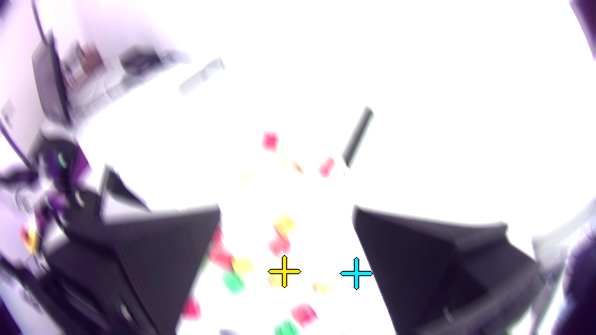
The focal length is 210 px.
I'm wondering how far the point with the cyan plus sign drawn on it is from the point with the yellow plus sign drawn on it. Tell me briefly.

I'd say 12.0 cm.

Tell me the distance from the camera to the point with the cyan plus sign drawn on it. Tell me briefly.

Looks like 30.4 cm.

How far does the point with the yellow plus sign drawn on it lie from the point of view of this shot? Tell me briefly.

Depth: 31.0 cm.

